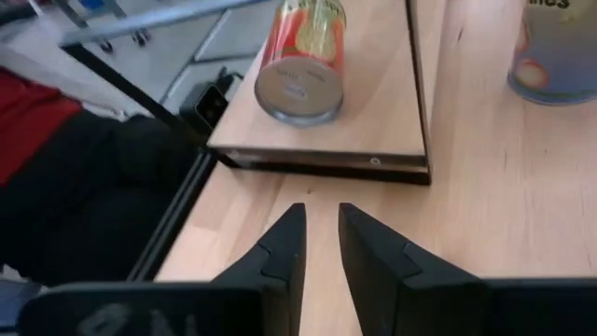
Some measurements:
**Question:** Which sits closer to the camera, the spot at pixel (99, 185) or the spot at pixel (355, 86), in this frame?
A. the spot at pixel (99, 185)
B. the spot at pixel (355, 86)
**Answer:** B.

**Question:** From where this photo was taken, how far away is the spot at pixel (213, 163)?
A. 0.35 m
B. 0.22 m
C. 0.14 m
D. 0.08 m
**Answer:** A.

**Question:** What is the distance between the camera and the spot at pixel (168, 93)?
A. 9.33 m
B. 1.04 m
C. 2.15 m
D. 4.48 m
**Answer:** C.

**Question:** Tell me if the spot at pixel (232, 24) is nearer to the camera than 1 m.
A. Yes
B. No
**Answer:** B.

**Question:** Which object has the greater depth, the spot at pixel (492, 288) or the spot at pixel (340, 60)?
A. the spot at pixel (340, 60)
B. the spot at pixel (492, 288)
**Answer:** A.

**Question:** What's the 3D distance the spot at pixel (340, 60) to the spot at pixel (492, 288)?
A. 0.08 m
B. 0.13 m
C. 0.39 m
D. 0.23 m
**Answer:** D.

